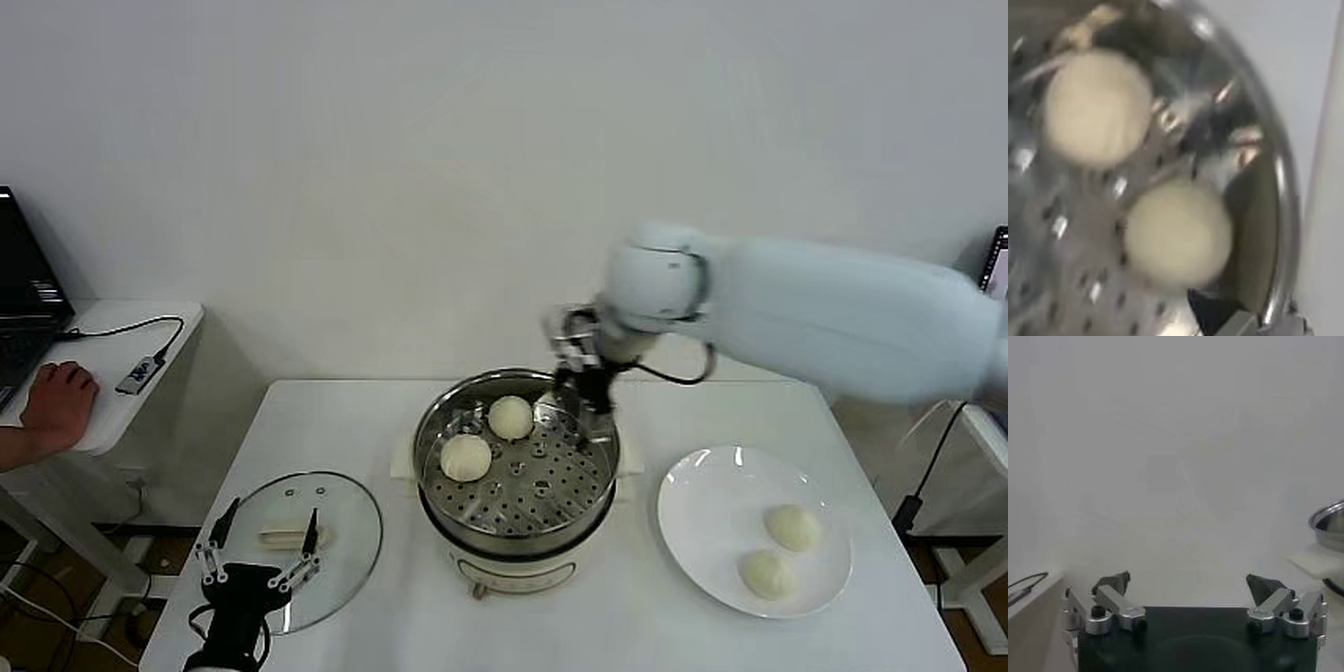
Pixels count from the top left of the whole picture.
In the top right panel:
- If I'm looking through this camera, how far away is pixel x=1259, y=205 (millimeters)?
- around 352 millimeters
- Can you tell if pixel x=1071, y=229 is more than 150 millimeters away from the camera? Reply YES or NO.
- YES
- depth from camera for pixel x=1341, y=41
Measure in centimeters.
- around 63.9 centimeters
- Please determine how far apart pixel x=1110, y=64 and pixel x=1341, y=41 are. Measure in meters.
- around 0.409 meters
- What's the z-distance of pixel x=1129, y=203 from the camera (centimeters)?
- around 34.9 centimeters
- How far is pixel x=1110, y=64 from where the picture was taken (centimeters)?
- around 31.8 centimeters
